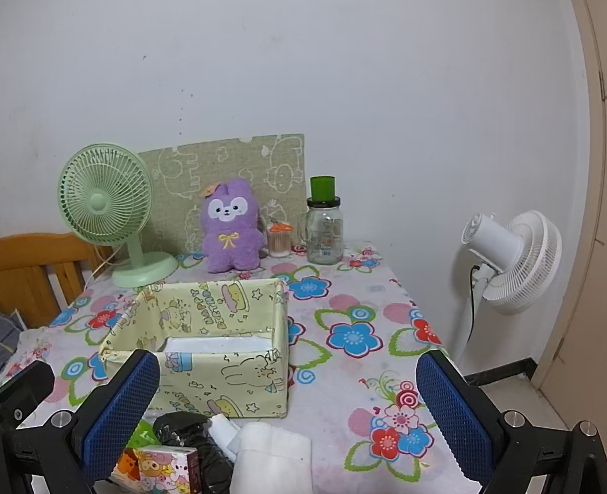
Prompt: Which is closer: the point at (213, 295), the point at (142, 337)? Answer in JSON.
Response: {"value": "point at (142, 337)"}

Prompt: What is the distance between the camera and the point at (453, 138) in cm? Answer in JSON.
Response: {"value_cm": 73.9}

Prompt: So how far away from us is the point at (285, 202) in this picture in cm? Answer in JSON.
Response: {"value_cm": 77.0}

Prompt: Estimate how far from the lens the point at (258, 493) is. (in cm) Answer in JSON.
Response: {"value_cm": 18.2}

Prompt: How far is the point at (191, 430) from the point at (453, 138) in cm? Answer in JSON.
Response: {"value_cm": 85.9}

